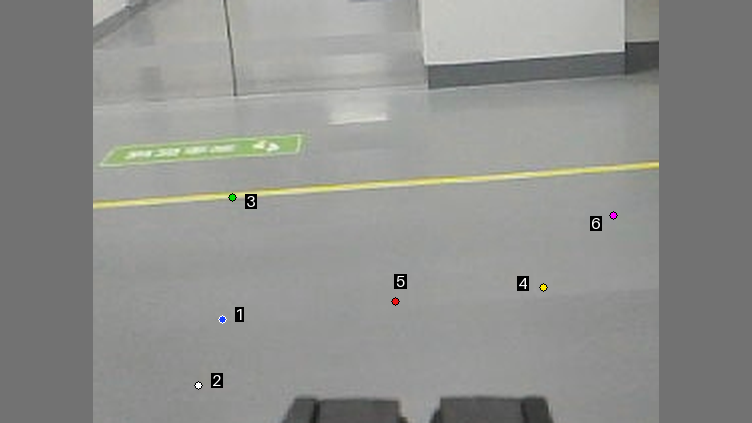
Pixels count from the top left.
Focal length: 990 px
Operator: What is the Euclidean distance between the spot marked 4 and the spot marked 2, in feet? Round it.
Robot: 3 feet
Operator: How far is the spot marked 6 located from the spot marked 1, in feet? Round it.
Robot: 4 feet
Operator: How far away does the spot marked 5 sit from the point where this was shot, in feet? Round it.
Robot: 8 feet
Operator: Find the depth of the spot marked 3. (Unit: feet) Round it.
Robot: 11 feet
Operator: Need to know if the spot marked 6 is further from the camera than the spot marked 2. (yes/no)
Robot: yes
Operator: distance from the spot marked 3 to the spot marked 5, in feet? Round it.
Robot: 3 feet
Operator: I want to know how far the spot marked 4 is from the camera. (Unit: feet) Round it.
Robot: 8 feet
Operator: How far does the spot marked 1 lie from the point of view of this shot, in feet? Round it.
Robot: 8 feet
